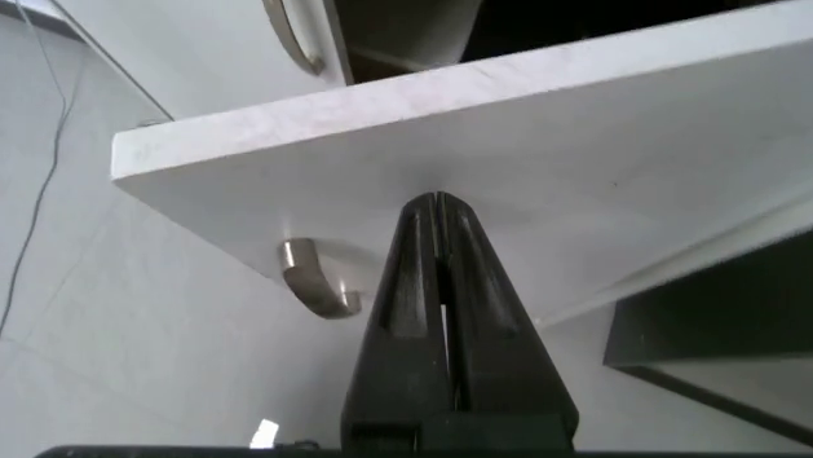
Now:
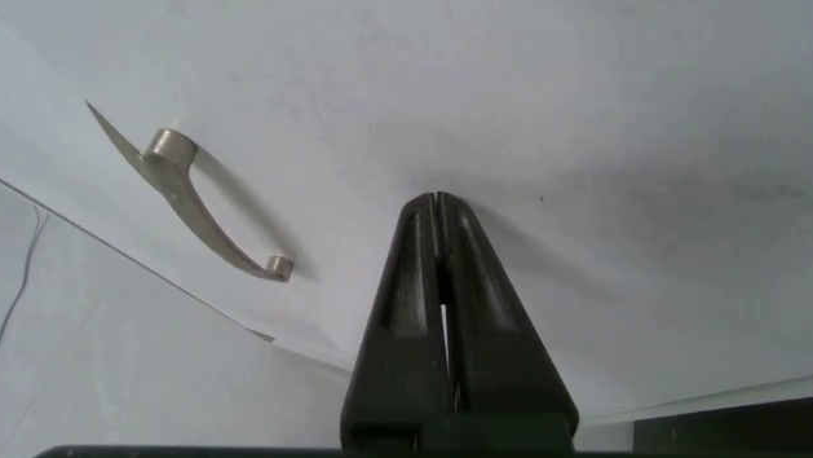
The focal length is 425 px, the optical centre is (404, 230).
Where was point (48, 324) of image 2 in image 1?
[81, 201]
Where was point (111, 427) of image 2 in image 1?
[145, 295]
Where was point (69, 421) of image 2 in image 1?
[107, 287]
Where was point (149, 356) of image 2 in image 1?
[177, 238]
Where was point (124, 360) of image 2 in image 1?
[154, 239]
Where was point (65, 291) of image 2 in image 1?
[95, 173]
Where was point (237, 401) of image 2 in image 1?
[258, 283]
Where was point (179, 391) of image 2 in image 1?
[205, 270]
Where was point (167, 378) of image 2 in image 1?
[194, 258]
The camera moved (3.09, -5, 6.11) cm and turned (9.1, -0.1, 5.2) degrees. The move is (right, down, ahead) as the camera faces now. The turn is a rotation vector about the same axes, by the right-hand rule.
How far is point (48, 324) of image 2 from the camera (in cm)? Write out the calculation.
Same point in image 1: (81, 201)
Lens distortion: small
With the camera's turn undone = (81, 201) rotated by (-9.1, 0.1, -5.2) degrees = (82, 298)
Shift in x = 82 - 48 = 34 px
Pixels from centre = 82 - 404 = -322 px
Depth = (focal length · move right - pixels from centre · move ahead) / shift = (425 · 3.09 - (-322) · 6.11) / 34 = (1313.25 - (-1967.42)) / 34 = 3280.67 / 34 = 96.5 cm
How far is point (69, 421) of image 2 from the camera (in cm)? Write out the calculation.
Same point in image 1: (107, 287)
Lens distortion: small
With the camera's turn undone = (107, 287) rotated by (-9.1, 0.1, -5.2) degrees = (106, 386)
Shift in x = 106 - 69 = 37 px
Pixels from centre = 106 - 404 = -298 px
Depth = (focal length · move right - pixels from centre · move ahead) / shift = (425 · 3.09 - (-298) · 6.11) / 37 = (1313.25 - (-1820.78)) / 37 = 3134.03 / 37 = 84.7 cm
